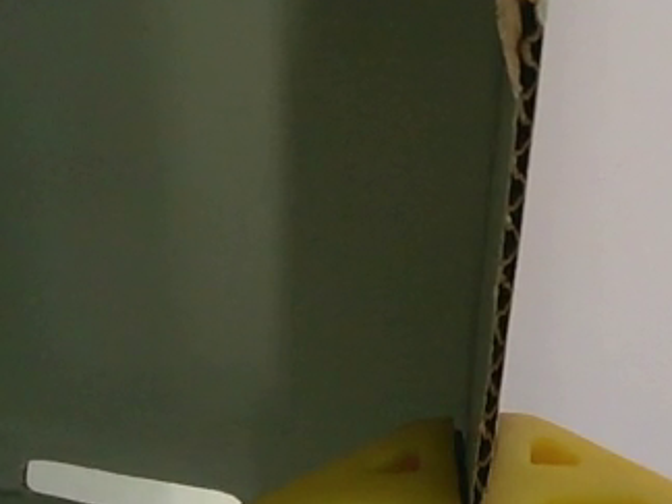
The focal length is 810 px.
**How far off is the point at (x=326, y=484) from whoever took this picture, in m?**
around 0.079 metres

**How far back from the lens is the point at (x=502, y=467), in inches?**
around 3.1 inches

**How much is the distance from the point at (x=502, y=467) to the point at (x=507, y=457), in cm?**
around 0.3 centimetres

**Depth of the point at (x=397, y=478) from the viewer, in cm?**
around 8.0 centimetres

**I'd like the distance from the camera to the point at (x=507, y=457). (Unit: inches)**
around 3.2 inches

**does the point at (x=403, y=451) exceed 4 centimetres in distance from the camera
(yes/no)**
yes

